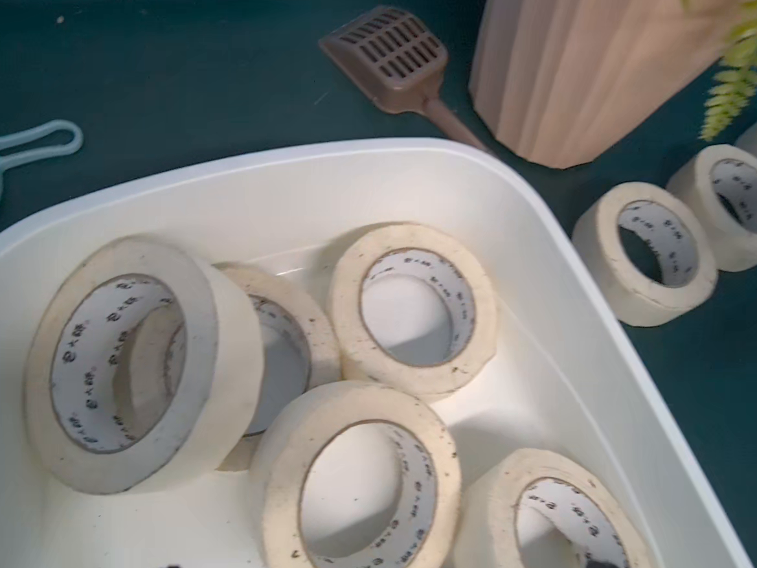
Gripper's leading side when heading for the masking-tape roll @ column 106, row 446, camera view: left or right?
left
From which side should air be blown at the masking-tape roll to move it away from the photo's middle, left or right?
right
